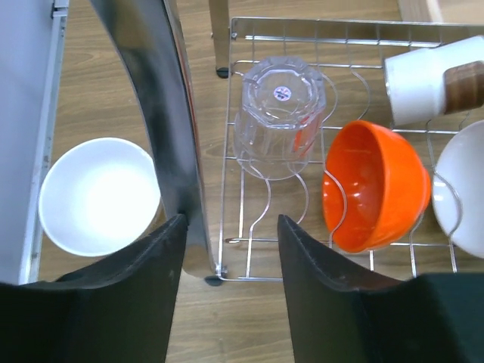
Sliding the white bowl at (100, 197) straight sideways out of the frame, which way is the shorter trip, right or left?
Left.
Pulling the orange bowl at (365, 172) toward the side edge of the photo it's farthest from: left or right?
Left.
